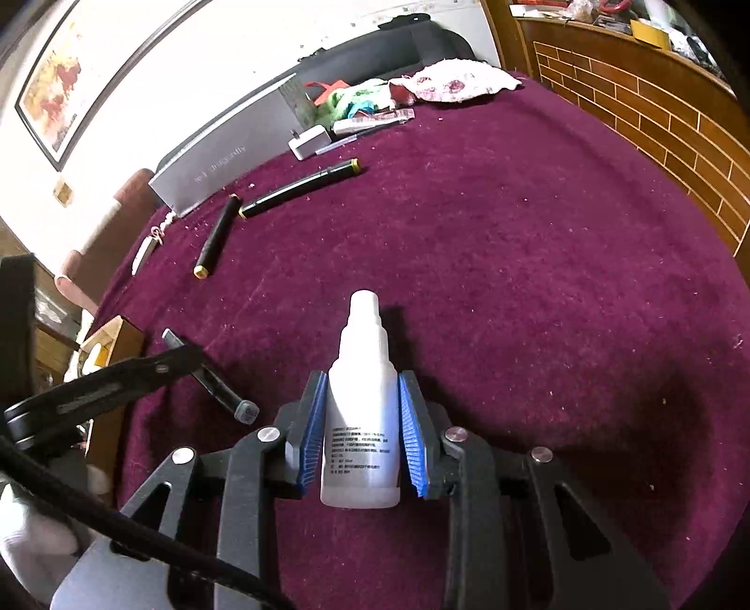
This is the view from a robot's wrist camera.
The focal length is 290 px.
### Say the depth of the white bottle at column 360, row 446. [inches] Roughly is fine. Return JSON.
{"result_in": 4}

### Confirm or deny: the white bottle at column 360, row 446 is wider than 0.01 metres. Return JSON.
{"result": true}

